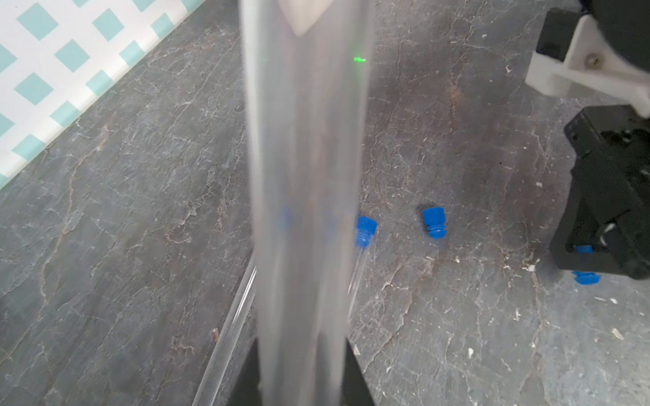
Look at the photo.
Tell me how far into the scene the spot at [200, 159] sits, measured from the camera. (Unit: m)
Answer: 0.343
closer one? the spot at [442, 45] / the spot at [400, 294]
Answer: spot at [400, 294]
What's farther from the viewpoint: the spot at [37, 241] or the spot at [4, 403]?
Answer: spot at [37, 241]
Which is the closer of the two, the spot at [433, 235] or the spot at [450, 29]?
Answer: spot at [433, 235]
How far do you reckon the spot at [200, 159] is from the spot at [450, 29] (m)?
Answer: 0.297
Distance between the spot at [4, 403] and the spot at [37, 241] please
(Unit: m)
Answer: 0.139
